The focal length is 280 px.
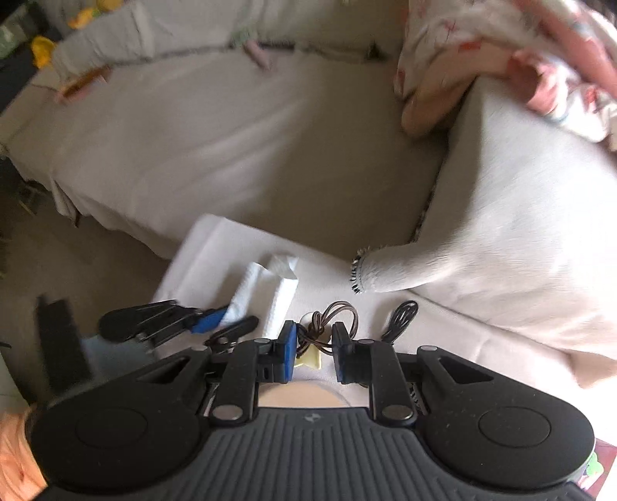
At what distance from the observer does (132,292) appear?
90.1 cm

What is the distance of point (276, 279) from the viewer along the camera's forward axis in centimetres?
27.6

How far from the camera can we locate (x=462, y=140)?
244 millimetres

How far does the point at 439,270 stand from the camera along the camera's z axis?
18.9cm

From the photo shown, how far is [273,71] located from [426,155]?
0.408 metres

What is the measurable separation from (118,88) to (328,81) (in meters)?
0.771

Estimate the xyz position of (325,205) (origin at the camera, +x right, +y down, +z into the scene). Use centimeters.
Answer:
(2.1, -7.5, 40.1)

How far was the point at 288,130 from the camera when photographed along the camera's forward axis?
18.46 inches

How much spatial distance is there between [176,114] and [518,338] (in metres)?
0.738

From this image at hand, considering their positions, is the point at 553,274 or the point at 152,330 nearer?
the point at 553,274

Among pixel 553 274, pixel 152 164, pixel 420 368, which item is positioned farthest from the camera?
pixel 152 164

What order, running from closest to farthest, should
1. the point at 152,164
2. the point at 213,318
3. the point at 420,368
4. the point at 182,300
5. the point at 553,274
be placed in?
the point at 420,368
the point at 553,274
the point at 213,318
the point at 182,300
the point at 152,164

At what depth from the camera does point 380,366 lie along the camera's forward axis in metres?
0.078

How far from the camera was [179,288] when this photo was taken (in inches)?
12.01

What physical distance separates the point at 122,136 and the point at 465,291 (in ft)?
2.525

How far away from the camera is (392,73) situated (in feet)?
1.711

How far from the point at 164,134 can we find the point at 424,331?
0.606 meters

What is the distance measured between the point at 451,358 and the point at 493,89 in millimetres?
289

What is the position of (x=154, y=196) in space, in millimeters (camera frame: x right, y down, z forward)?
(-291, -115, 469)

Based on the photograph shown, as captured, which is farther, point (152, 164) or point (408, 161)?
point (152, 164)

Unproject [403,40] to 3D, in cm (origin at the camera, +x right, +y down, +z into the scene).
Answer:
(21.1, -50.0, 49.3)

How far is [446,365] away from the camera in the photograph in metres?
0.077

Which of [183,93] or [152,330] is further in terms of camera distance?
[183,93]
